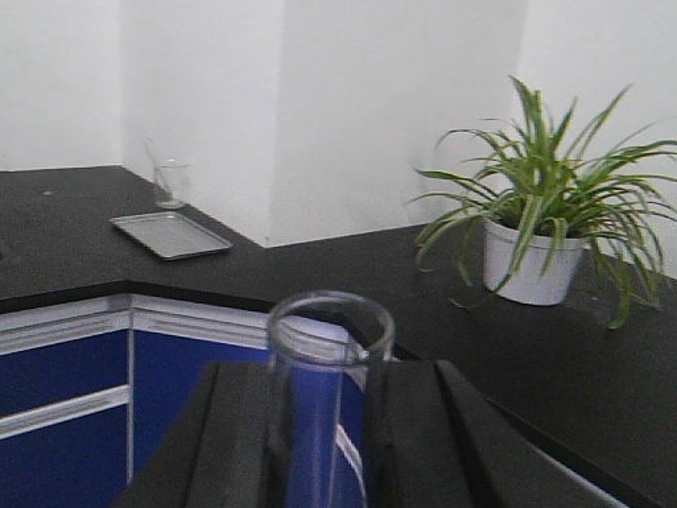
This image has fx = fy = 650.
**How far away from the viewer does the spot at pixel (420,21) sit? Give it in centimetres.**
The depth is 130.4 centimetres.

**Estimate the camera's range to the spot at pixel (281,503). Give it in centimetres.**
Its depth is about 9.5 centimetres.

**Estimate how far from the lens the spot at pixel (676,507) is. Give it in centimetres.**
The spot at pixel (676,507) sits about 66.8 centimetres away.

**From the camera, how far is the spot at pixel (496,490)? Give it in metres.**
Around 0.079 metres.

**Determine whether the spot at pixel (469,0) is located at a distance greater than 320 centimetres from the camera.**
no

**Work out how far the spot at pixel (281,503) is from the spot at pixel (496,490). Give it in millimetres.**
About 32 millimetres.

